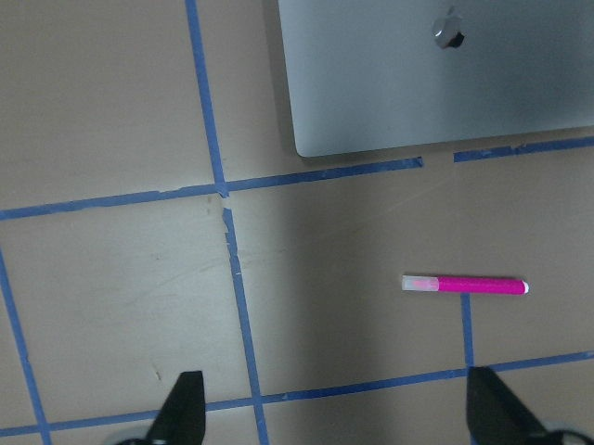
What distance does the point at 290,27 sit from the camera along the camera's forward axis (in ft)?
1.31

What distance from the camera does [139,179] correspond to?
0.43m

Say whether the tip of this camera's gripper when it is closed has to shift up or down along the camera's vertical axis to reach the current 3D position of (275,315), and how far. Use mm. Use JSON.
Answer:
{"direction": "down", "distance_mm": 41}

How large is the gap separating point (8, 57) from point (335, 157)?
325 millimetres

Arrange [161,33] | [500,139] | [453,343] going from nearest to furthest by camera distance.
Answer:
[161,33] < [500,139] < [453,343]

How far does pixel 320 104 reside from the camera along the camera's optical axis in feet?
1.36

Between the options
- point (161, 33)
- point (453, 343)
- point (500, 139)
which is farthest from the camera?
point (453, 343)

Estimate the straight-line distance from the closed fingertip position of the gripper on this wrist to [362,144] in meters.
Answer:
0.30

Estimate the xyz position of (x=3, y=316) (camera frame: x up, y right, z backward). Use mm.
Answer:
(-98, -312, -452)

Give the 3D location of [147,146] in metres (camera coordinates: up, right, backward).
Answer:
(0.076, -0.150, -0.425)

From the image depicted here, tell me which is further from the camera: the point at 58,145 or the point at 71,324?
the point at 71,324

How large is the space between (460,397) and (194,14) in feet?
1.61

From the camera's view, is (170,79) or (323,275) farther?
(323,275)

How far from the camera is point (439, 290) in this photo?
17.80 inches

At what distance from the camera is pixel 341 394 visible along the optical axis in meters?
0.48

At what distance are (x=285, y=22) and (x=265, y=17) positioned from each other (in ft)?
0.07

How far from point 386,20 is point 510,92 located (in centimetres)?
13.9

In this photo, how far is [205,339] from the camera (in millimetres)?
464

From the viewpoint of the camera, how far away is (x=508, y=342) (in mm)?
476

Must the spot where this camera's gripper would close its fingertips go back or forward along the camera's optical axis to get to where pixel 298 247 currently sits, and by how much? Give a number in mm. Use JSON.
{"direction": "forward", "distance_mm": 289}

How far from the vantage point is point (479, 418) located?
13.4 cm

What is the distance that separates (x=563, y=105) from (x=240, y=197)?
33.2 cm

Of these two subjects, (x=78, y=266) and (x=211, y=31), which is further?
(x=78, y=266)

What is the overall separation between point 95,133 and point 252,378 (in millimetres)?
303

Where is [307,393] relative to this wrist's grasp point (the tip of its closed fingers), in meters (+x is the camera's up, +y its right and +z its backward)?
(-0.131, -0.003, -0.319)

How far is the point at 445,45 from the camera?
0.41 meters

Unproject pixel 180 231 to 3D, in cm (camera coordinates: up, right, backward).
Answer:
(-0.7, -12.2, -44.2)
